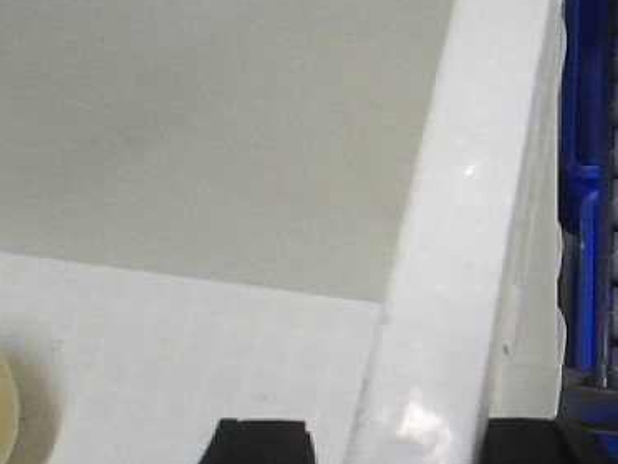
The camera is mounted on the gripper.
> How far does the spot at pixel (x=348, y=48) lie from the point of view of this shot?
21.4 centimetres
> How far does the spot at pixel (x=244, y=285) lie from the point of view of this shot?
34.8 centimetres
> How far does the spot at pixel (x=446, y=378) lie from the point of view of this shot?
10.6 centimetres
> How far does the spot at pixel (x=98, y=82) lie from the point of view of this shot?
26.8 centimetres
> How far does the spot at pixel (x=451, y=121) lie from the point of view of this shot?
11.4 centimetres
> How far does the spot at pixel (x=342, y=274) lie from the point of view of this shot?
33.7 centimetres
